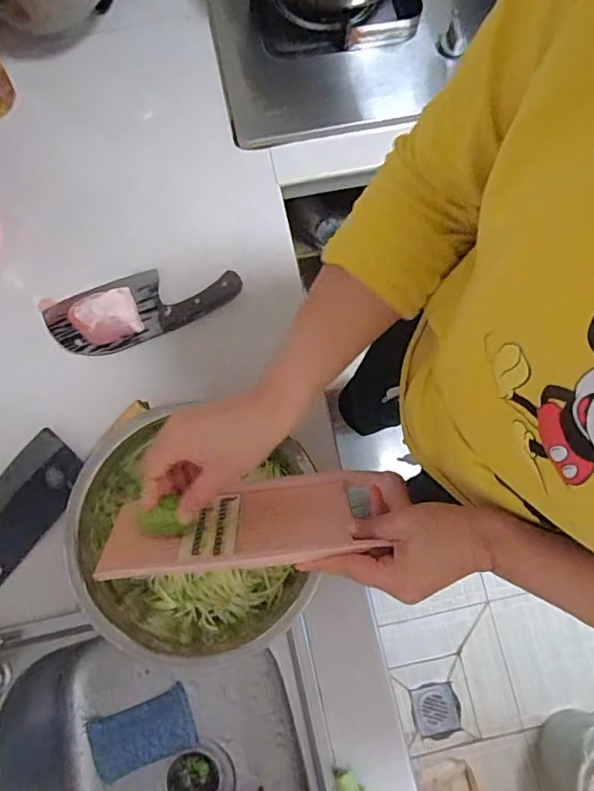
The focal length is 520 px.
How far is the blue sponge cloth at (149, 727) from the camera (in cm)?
75.4
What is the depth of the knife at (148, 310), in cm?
67.1
